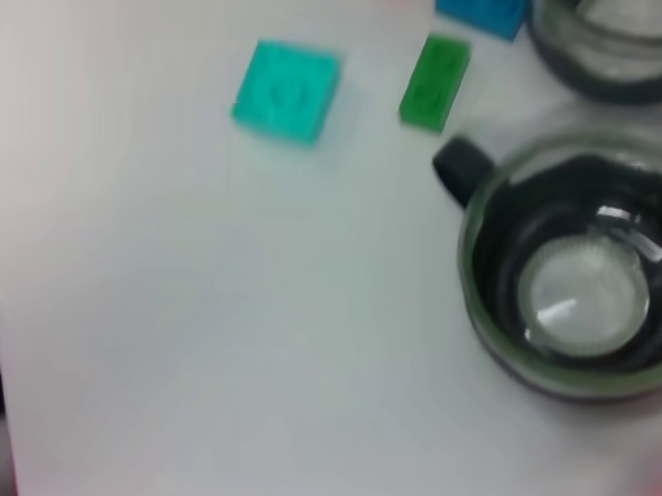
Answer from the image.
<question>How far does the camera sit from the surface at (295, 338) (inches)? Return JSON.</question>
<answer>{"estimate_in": 10.9}</answer>
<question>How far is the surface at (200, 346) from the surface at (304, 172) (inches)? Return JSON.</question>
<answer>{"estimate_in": 2.9}</answer>
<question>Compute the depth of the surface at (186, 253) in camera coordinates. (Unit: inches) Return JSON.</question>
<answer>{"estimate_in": 11.5}</answer>
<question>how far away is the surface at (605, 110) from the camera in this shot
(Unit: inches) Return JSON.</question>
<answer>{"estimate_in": 10.9}</answer>
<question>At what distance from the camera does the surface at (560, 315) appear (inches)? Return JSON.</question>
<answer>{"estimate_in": 10.3}</answer>
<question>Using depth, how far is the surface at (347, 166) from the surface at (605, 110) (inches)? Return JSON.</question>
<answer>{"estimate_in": 3.6}</answer>
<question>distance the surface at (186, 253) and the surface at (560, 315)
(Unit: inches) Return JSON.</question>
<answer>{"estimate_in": 5.3}</answer>
